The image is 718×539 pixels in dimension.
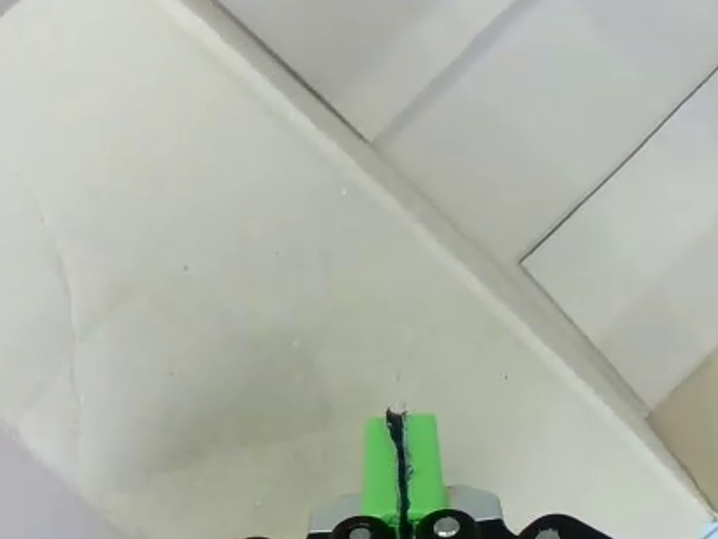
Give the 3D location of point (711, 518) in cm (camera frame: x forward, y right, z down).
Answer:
(24.1, 16.0, 11.2)

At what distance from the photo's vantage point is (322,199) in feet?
0.660

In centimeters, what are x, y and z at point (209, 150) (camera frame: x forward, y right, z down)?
(19.2, -4.6, -3.7)

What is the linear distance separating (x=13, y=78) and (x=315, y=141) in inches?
3.82

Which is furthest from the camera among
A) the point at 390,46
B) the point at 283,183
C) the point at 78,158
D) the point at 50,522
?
the point at 50,522

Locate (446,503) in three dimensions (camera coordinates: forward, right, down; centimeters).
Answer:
(11.6, 1.7, 4.5)

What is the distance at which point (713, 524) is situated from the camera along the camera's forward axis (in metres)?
0.242

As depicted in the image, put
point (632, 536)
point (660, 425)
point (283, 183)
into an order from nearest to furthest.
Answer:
point (283, 183) < point (632, 536) < point (660, 425)

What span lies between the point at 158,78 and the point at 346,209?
7.4 cm

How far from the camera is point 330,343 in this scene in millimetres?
206

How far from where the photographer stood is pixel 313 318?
20.4cm

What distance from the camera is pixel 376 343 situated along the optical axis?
21.0cm

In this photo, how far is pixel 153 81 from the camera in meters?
0.187

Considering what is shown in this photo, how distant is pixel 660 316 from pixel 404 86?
0.184 m

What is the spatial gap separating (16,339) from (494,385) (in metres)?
0.156

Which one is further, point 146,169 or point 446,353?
point 446,353

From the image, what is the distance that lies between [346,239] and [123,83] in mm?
87

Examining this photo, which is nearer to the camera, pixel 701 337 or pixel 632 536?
pixel 632 536

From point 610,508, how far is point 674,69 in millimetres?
214

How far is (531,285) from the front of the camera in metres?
0.310

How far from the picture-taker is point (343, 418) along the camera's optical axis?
20.9 cm

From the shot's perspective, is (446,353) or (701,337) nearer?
(446,353)

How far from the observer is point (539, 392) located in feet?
0.725
